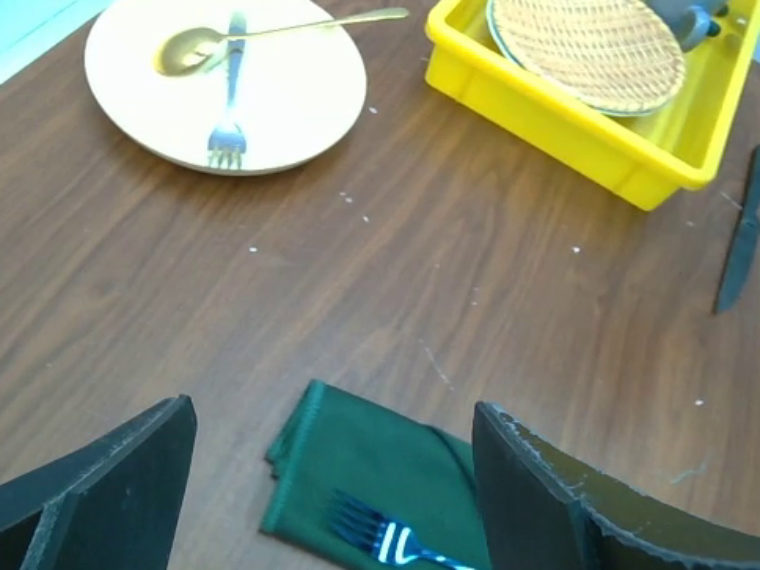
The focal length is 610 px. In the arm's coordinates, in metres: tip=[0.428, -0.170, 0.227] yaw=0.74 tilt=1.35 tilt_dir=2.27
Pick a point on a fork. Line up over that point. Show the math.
Fork: pixel (357, 522)
Spot straight below the gripper: (282, 545)
Error right in the picture ≈ 0.039 m
Error up in the picture ≈ 0.010 m
Picture right, in the arm's axes = (cos(yaw), sin(yaw)) = (cos(0.74), sin(0.74)) = (0.738, 0.674)
Picture up, in the arm's axes = (-sin(yaw), cos(yaw)) = (-0.674, 0.738)
Move = error right * picture right + error up * picture up = 0.039 * (0.738, 0.674) + 0.010 * (-0.674, 0.738) = (0.022, 0.034) m
Goal = tip + move = (0.428, -0.170) + (0.022, 0.034) = (0.450, -0.136) m
Length of the move = sqrt(0.022^2 + 0.034^2) = 0.040 m
Already lined up (within 0.02 m)? 0.040 >= 0.02, so no
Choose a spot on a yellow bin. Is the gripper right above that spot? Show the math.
Yellow bin: pixel (654, 156)
Spot straight below the gripper: (282, 545)
Error right in the picture ≈ 0.253 m
Error up in the picture ≈ 0.266 m
Picture right, in the arm's axes = (cos(yaw), sin(yaw)) = (cos(0.74), sin(0.74)) = (0.738, 0.674)
Picture up, in the arm's axes = (-sin(yaw), cos(yaw)) = (-0.674, 0.738)
Move = error right * picture right + error up * picture up = 0.253 * (0.738, 0.674) + 0.266 * (-0.674, 0.738) = (0.007, 0.367) m
Goal = tip + move = (0.428, -0.170) + (0.007, 0.367) = (0.435, 0.197) m
Length of the move = sqrt(0.007^2 + 0.367^2) = 0.367 m
Lined up (within 0.02 m)? 0.367 >= 0.02, so no
